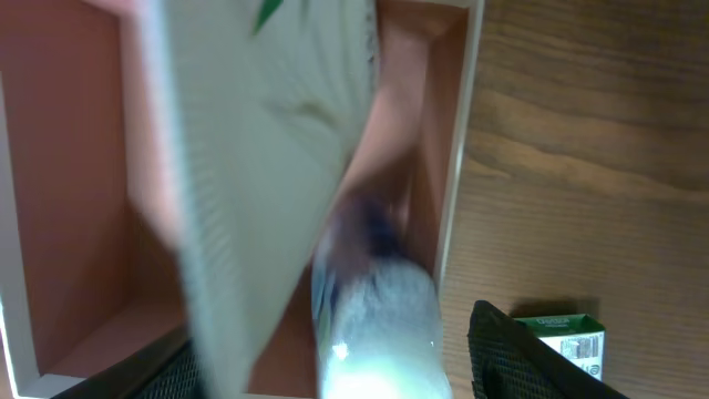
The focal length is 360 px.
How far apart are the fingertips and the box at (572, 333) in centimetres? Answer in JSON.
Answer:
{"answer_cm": 20.6}
